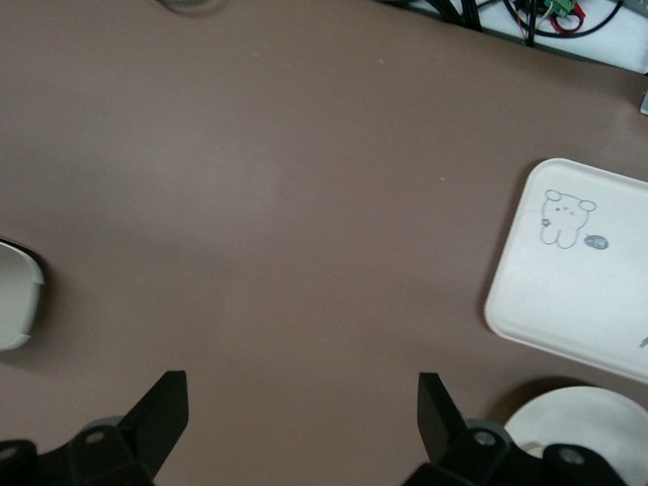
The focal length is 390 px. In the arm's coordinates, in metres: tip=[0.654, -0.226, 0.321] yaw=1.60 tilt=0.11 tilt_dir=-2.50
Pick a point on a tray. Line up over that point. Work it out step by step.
Tray: pixel (588, 273)
Where the gripper would land: (336, 297)
Offset right in the image ≈ 0.301 m
Offset up in the image ≈ 0.024 m
Image right, in the arm's axes = (cos(yaw), sin(yaw)) = (cos(1.60), sin(1.60)) = (-0.029, 1.000)
Image up, in the arm's axes = (-sin(yaw), cos(yaw)) = (-1.000, -0.029)
Move = offset right * image right + offset up * image up = 0.301 * (-0.029, 1.000) + 0.024 * (-1.000, -0.029) = (-0.033, 0.300) m
Goal = tip + move = (0.654, -0.226) + (-0.033, 0.300) = (0.621, 0.074) m
Distance to move = sqrt((-0.033)^2 + 0.300^2) = 0.302 m
Lined up to begin with (within 0.02 m)? 0.302 >= 0.02, so no
